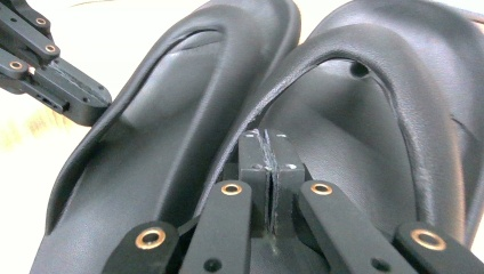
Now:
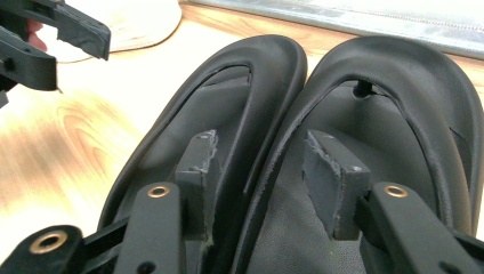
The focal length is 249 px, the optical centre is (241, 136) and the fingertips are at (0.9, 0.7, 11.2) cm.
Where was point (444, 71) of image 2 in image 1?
[470, 47]
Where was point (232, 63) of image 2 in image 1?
[202, 27]
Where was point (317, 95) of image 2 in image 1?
[288, 77]
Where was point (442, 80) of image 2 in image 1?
[465, 59]
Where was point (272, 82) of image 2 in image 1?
[249, 53]
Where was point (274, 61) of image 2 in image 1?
[259, 24]
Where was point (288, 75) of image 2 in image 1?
[275, 42]
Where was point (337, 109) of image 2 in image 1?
[326, 88]
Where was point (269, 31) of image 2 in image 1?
out of view
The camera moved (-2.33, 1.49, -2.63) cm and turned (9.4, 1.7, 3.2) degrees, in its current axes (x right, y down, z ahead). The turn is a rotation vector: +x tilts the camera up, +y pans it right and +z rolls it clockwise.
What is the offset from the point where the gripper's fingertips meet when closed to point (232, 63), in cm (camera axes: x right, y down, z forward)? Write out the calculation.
In image 1: (202, 27)
Lens distortion: small
Corrected for the turn = (202, 27) rotated by (-9.4, -1.7, -3.2) degrees = (192, 75)
Disparity in x = 192 − 232 = -40 px
Pixels from centre = 192 − 241 = -49 px
Depth = (focal length × move right − pixels from centre × move ahead) / disparity = (249 × (-2.33) − (-49) × (-2.63)) / (-40) = (-580.17 − 128.87) / (-40) = -709.04 / (-40) = 17.7 cm
Right of the camera = (x − centre x) × depth / focal length = (232 − 241) × 17.7 / 249 = -0.6 cm
Down from the camera = (y − centre y) × depth / focal length = (63 − 136) × 17.7 / 249 = -5.2 cm
Offset = (right, down, depth) − fingertips = (-0.6, -5.2, 17.7) − (0.9, 0.7, 11.2) = (-1.5, -5.9, 6.5) cm
Would closing now pinch that exact spot? no
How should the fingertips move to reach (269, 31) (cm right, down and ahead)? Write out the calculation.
In image 1: out of view, so can't triangulate
Estimated depth ≈ 27.6 cm
Right of the camera = (x − centre x) × depth / focal length = (269 − 241) × 27.6 / 249 = 3.1 cm
Down from the camera = (y − centre y) × depth / focal length = (31 − 136) × 27.6 / 249 = -11.6 cm
Offset = (right, down, depth) − fingertips = (3.1, -11.6, 27.6) − (0.9, 0.7, 11.2) = (2.2, -12.3, 16.4) cm
Would closing now pinch that exact spot? no
